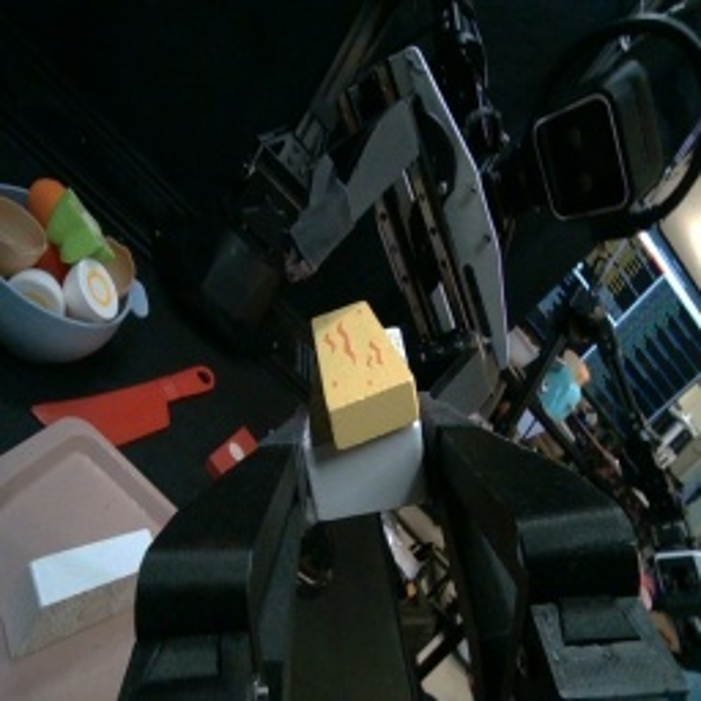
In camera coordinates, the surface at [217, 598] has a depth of 69 millimetres.
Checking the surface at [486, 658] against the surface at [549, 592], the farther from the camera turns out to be the surface at [486, 658].
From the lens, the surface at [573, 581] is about 71 millimetres away.
